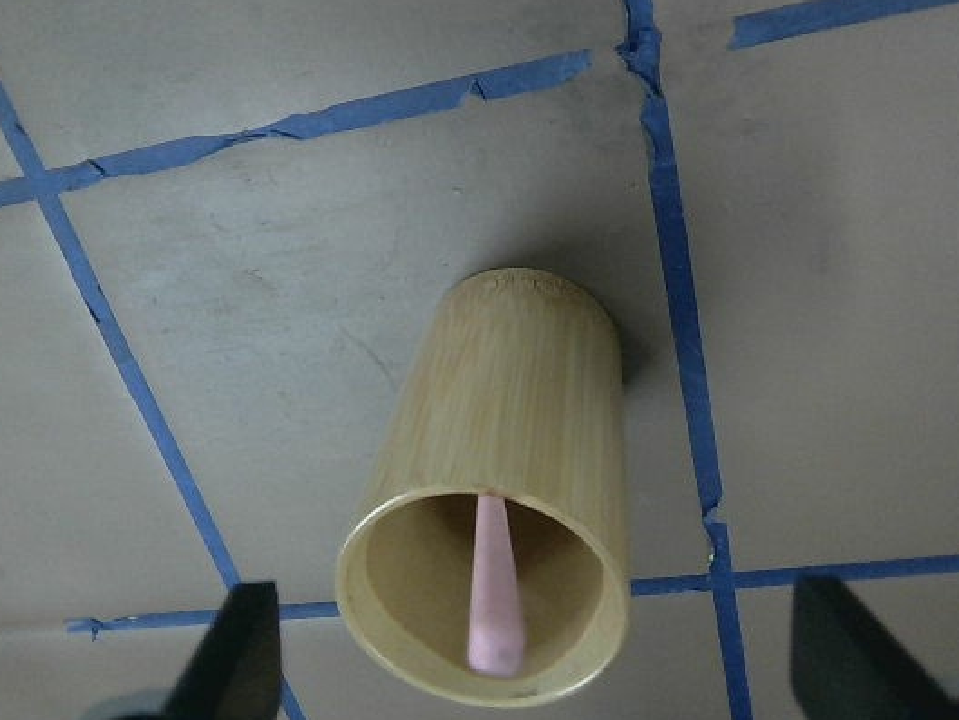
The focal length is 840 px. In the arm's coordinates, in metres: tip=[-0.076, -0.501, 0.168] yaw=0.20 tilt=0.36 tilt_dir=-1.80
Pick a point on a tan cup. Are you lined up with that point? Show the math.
Tan cup: pixel (511, 398)
Spot straight below the gripper: (572, 263)
Offset right in the image ≈ -0.014 m
Offset up in the image ≈ -0.007 m
Image right, in the arm's axes = (cos(yaw), sin(yaw)) = (cos(0.20), sin(0.20)) = (0.980, 0.199)
Image up, in the arm's axes = (-sin(yaw), cos(yaw)) = (-0.199, 0.980)
Move = offset right · image right + offset up · image up = -0.014 · (0.980, 0.199) + (-0.007) · (-0.199, 0.980) = (-0.012, -0.010) m
Goal = tip + move = (-0.076, -0.501) + (-0.012, -0.010) = (-0.088, -0.511) m
Length of the move = √((-0.012)² + (-0.010)²) = 0.016 m
Lined up (within 0.02 m)? 0.016 < 0.02, so yes
